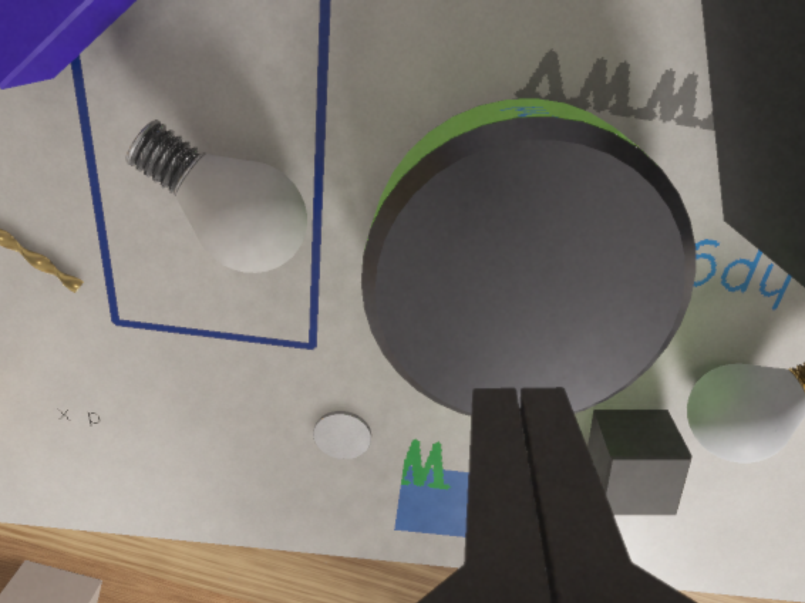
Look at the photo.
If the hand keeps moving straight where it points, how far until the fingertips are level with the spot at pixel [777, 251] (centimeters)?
~5.6 centimeters
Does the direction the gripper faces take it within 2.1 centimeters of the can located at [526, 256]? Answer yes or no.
Yes
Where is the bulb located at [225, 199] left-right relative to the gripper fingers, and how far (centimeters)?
6.6 centimeters to the left
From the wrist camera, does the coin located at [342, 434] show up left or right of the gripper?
Left
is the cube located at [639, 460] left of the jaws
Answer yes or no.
No
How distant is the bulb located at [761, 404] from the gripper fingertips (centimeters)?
~11.1 centimeters
